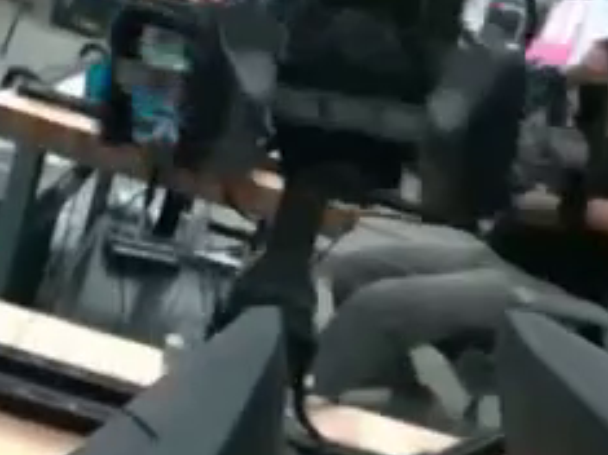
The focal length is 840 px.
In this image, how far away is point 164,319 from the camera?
268.7cm

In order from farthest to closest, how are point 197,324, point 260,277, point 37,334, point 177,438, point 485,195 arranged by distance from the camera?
point 197,324 → point 37,334 → point 260,277 → point 485,195 → point 177,438

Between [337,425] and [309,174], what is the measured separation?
0.535 metres

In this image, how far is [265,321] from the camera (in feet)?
0.334

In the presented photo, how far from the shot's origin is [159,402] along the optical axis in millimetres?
77

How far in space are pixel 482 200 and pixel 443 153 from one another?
2.6cm

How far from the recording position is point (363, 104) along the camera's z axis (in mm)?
300

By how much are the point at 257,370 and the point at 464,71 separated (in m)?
0.220

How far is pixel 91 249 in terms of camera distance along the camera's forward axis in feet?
9.174

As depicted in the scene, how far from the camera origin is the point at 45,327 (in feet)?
2.662

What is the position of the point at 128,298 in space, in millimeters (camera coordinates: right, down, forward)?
(-575, 233, 2778)

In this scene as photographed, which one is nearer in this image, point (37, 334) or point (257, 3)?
point (257, 3)

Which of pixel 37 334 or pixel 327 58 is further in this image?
pixel 37 334

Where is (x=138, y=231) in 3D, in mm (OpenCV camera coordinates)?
(-577, 13, 2957)

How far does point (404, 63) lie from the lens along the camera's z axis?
30.9cm

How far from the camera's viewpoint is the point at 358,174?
313mm

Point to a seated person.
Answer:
[604, 213]

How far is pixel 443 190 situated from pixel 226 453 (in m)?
0.217
